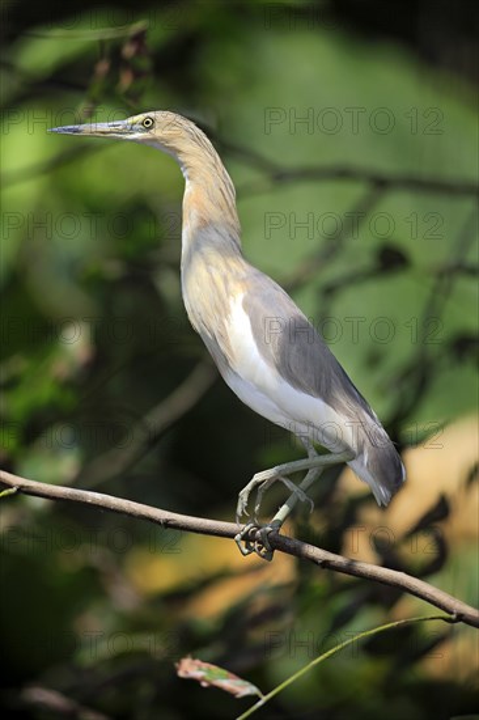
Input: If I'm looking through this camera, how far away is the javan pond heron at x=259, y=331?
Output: Roughly 1.51 metres.
